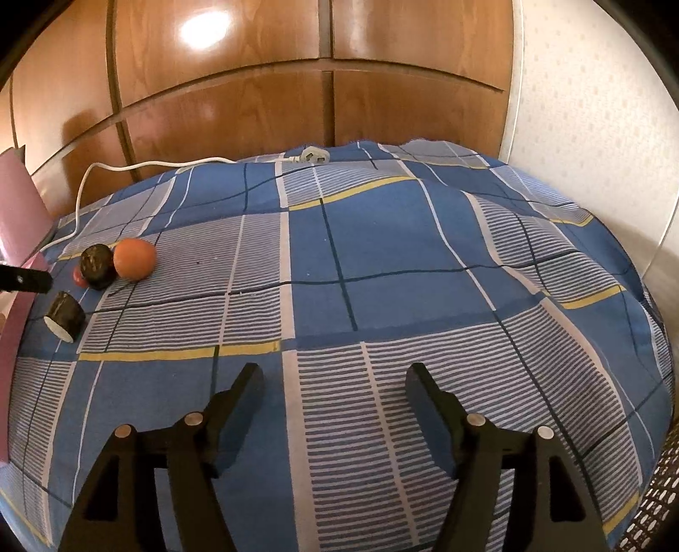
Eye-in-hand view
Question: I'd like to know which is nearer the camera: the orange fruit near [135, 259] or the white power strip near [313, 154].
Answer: the orange fruit

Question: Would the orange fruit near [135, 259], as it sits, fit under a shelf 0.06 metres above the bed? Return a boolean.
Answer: true

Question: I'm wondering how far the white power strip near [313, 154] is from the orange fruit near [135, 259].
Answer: 0.248 metres

